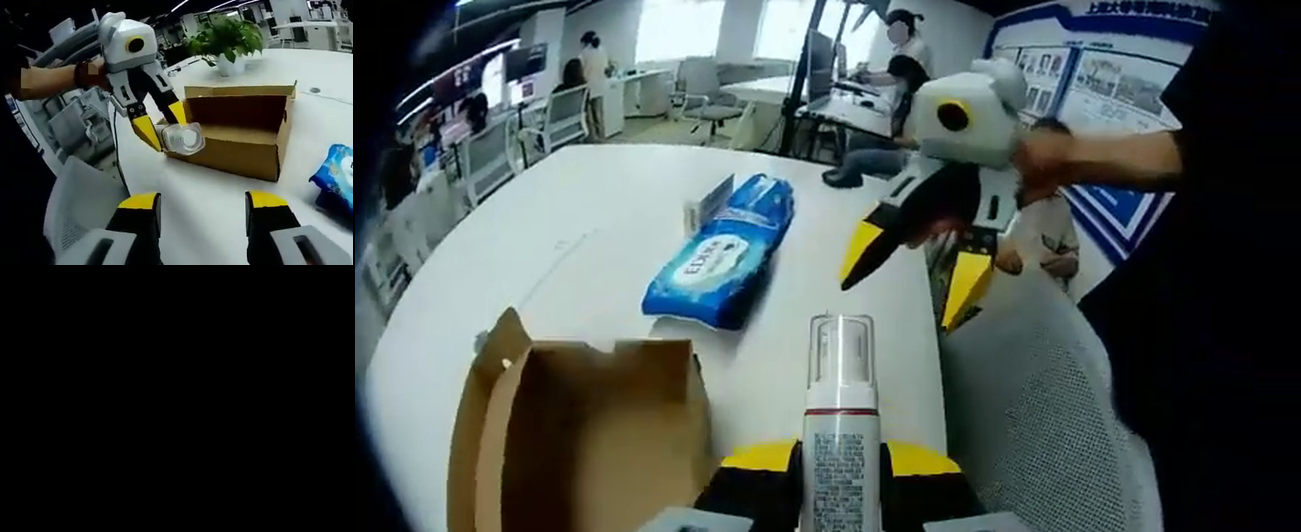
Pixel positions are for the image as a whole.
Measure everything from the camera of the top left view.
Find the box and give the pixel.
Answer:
[232,136]

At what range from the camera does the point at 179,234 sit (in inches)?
9.48

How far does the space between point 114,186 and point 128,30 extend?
35.6cm

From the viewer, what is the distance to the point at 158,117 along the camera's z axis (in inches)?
26.89

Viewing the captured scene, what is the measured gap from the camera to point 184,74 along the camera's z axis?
1176 mm

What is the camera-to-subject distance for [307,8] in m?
2.612

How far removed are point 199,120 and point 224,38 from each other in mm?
405

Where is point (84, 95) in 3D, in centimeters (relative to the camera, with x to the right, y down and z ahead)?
(-149.3, -54.5, 225.3)

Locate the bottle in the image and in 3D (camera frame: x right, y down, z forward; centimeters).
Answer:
(183, 139), at (0.7, 0.6, 15.4)

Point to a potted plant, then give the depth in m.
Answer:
(224, 40), 0.606 m

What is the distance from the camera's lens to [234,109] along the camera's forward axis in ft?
1.274

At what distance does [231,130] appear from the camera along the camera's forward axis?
0.399 m

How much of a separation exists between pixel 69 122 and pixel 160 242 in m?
2.194

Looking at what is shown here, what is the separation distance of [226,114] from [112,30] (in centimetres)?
33.7

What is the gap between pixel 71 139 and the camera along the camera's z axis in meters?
1.861

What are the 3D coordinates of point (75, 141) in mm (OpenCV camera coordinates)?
(-1354, 137, 1872)

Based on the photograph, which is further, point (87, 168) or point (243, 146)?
point (87, 168)

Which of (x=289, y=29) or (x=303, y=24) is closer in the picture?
(x=303, y=24)

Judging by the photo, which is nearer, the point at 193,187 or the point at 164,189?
the point at 193,187

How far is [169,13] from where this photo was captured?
186.31 inches
